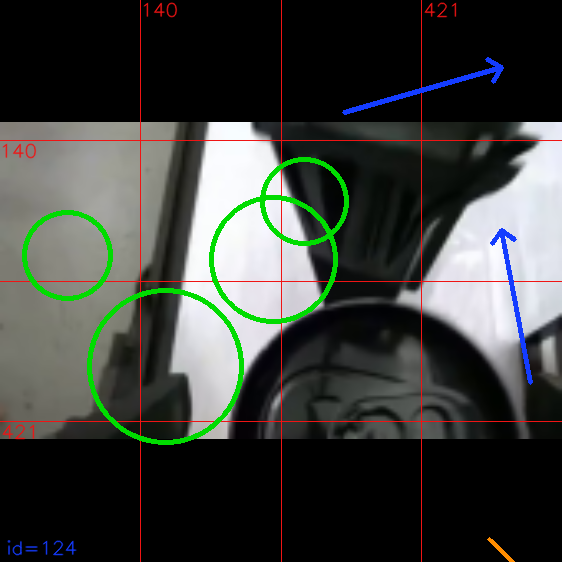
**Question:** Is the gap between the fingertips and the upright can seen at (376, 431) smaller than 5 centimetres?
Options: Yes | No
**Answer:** Yes

